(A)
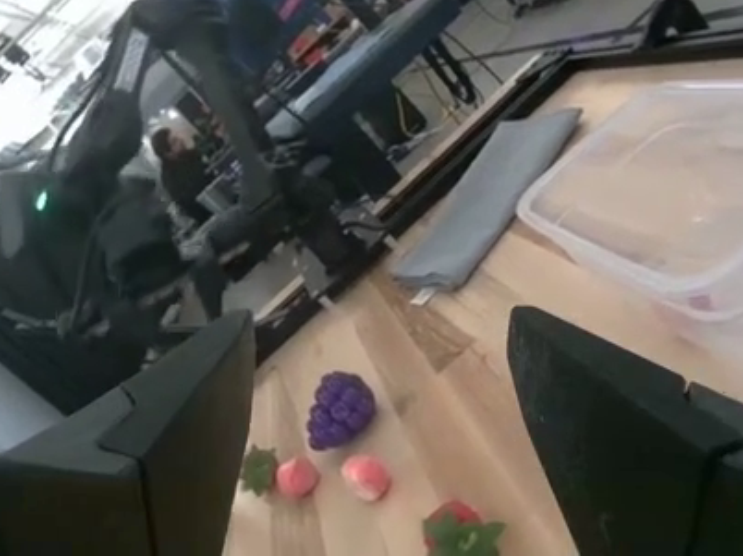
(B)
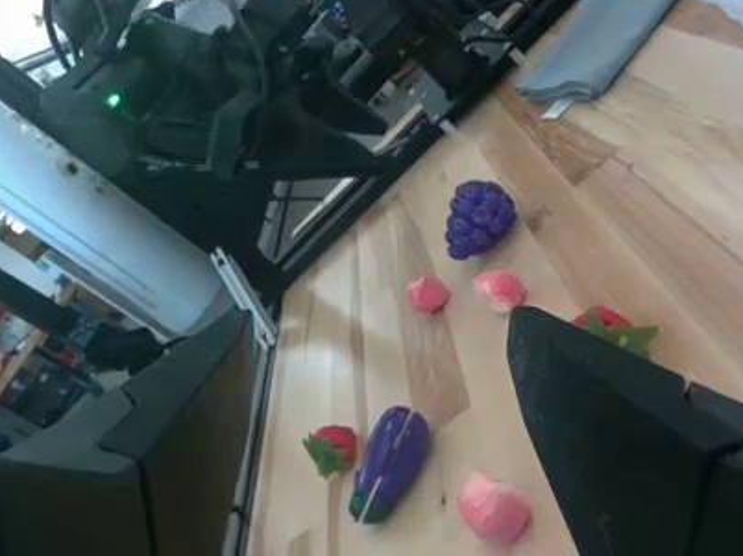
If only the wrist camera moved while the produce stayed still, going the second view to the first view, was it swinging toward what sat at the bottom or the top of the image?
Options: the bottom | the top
the top
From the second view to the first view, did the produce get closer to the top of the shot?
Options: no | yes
no
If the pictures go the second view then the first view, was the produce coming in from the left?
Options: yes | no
no
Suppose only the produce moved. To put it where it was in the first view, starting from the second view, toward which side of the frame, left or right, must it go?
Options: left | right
left
